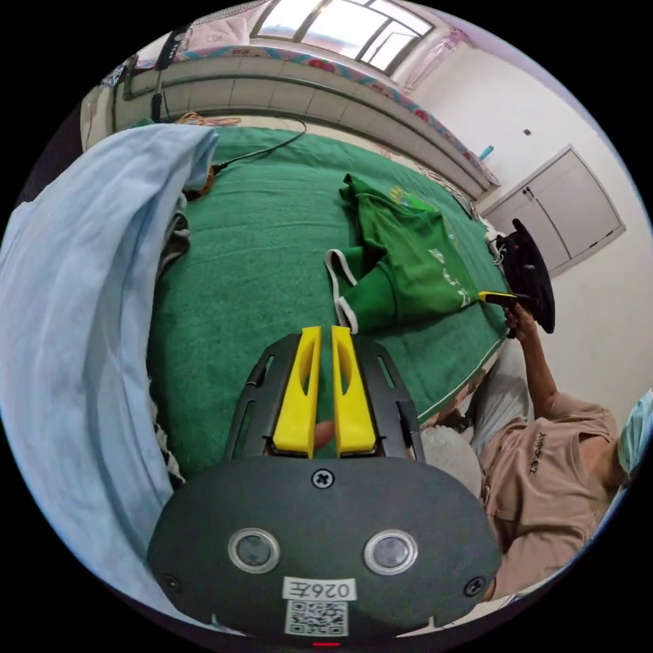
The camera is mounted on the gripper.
Looking at the surface at 162,301 and the surface at 420,368, the camera sits closer to the surface at 162,301.
The direct distance between the surface at 215,224 and the surface at 420,368 works out to 16.9 inches.
The camera sees the surface at 329,239 at a depth of 12.8 inches.
The distance from the camera to the surface at 308,268 is 11.4 inches.
Looking through the camera, the surface at 164,343 is about 7.2 inches away.
The surface at 215,224 appears at a camera distance of 10.0 inches.
Between the surface at 308,268 and the surface at 502,322, the distance is 29.9 inches.
